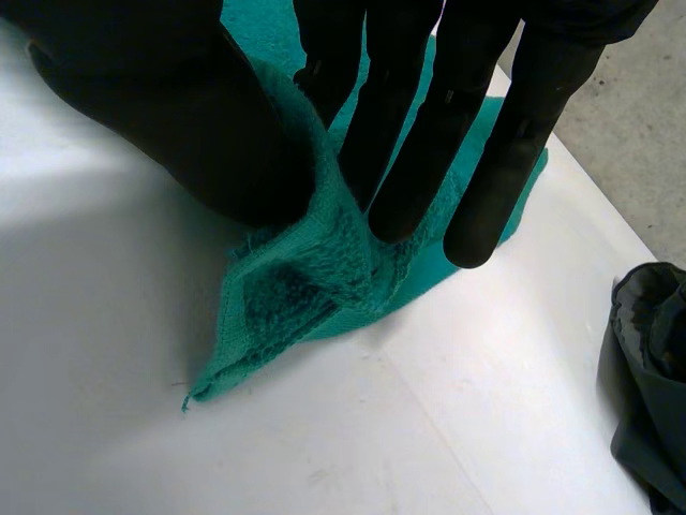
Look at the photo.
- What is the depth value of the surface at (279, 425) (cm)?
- 11.7 centimeters
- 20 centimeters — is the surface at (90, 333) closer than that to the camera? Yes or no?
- yes
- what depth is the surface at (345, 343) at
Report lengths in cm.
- 14.4 centimeters
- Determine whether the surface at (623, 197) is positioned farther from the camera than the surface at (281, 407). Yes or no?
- yes
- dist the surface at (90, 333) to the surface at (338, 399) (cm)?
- 7.2 centimeters
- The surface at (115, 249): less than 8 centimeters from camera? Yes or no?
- no
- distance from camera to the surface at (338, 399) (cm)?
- 13.2 centimeters
